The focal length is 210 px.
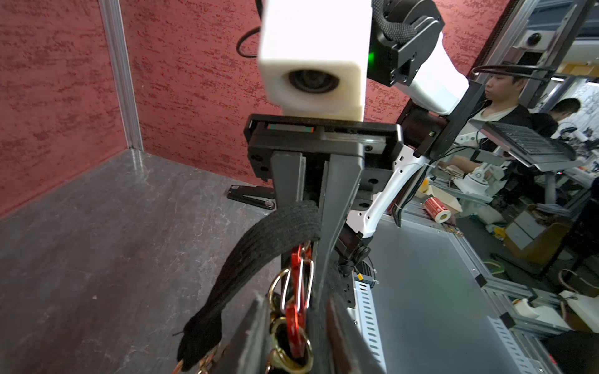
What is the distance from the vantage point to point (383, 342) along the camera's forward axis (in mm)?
446

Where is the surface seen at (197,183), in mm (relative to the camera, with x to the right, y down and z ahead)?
(-326, -5, 691)

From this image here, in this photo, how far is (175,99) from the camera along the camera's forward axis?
0.706 m

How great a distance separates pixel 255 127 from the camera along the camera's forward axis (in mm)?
146

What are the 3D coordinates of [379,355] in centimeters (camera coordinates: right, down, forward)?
(16.5, 32.0, 42.2)

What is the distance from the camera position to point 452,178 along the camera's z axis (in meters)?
1.228

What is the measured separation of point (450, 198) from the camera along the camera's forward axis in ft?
3.294

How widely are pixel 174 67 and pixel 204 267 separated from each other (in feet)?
1.895

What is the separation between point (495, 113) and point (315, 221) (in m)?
0.709

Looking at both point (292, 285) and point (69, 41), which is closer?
point (292, 285)

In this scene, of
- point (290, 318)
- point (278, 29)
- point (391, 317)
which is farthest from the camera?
point (391, 317)

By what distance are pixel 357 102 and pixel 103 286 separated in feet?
1.776

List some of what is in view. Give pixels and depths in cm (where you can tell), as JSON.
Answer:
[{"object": "red metal carabiner", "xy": [295, 266], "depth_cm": 10.5}, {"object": "black woven strap", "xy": [259, 246]}]

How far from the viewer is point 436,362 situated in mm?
440

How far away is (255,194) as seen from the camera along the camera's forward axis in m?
0.670

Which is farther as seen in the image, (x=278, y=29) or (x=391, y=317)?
(x=391, y=317)

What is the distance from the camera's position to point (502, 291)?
2.093 feet

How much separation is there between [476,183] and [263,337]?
142.0cm
